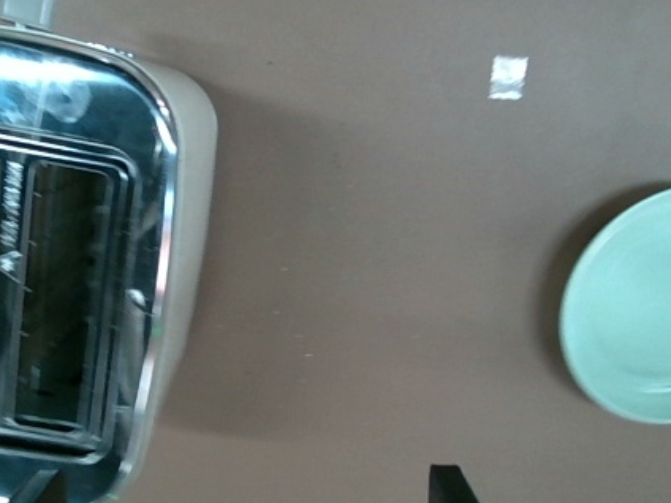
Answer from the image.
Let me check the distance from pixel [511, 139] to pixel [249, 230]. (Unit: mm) 212 millimeters.
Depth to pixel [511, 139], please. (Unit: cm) 47.7 centimeters.
